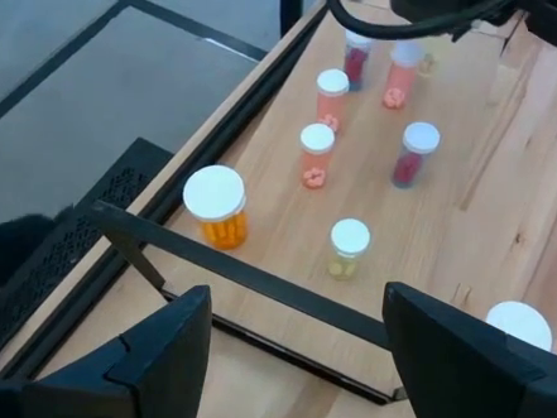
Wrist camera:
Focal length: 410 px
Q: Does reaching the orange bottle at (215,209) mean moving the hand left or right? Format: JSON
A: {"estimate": "left"}
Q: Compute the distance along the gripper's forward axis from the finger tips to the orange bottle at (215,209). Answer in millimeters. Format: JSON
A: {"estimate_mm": 187}
